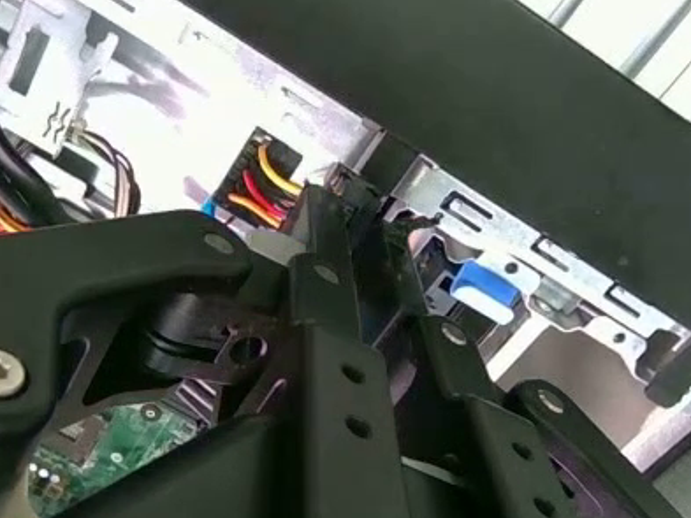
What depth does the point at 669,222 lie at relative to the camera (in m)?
0.158

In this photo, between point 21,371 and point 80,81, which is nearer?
point 21,371

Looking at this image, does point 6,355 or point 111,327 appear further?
point 111,327

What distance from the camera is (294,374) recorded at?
0.090 meters

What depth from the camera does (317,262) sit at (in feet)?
0.412

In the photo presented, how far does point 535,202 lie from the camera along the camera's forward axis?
157 millimetres

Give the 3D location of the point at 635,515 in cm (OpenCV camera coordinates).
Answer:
(4.1, 3.7, 10.0)

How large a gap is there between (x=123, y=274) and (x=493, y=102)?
0.090 metres

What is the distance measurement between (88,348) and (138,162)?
264mm

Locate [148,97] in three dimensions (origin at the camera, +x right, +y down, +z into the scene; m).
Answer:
(-0.093, -0.076, 0.324)

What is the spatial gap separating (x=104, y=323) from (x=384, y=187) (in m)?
0.086

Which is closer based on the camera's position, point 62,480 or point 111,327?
point 111,327

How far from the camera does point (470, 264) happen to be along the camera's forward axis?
18.2cm

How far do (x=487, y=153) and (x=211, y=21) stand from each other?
2.56 inches

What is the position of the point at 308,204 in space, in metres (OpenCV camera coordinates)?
(-0.008, -0.012, 0.150)

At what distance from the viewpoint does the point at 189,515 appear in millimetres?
66

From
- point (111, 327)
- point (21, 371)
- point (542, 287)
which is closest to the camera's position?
point (21, 371)

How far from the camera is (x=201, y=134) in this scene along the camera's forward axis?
1.084 feet

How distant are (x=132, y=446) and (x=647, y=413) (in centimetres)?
29.1

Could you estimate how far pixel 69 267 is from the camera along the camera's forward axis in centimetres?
8.7

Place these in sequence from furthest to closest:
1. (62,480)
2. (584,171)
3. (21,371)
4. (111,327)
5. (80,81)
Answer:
(62,480) > (80,81) > (584,171) > (111,327) > (21,371)

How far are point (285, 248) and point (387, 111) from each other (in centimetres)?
4.1

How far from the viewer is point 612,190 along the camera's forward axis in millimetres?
156
